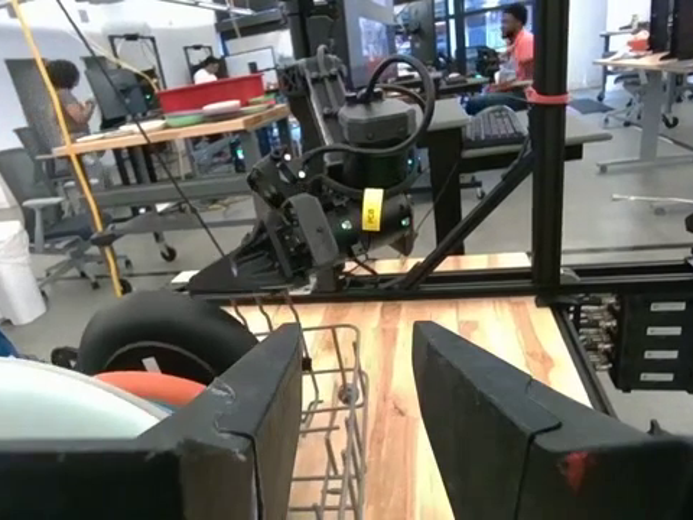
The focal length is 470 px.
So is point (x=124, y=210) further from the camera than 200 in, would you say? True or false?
False.
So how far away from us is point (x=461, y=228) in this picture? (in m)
The camera is separated from point (x=461, y=228) by 0.780 m.
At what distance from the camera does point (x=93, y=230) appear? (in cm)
The camera sees point (x=93, y=230) at a depth of 273.8 cm.
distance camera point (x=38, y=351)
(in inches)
The distance from the camera to point (x=38, y=351) is 87.9 in.
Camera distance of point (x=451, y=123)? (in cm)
The camera sees point (x=451, y=123) at a depth of 124.8 cm.
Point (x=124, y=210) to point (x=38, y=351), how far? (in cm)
The 3D distance between point (x=124, y=210) and point (x=38, y=351) comes to 92.6 cm.
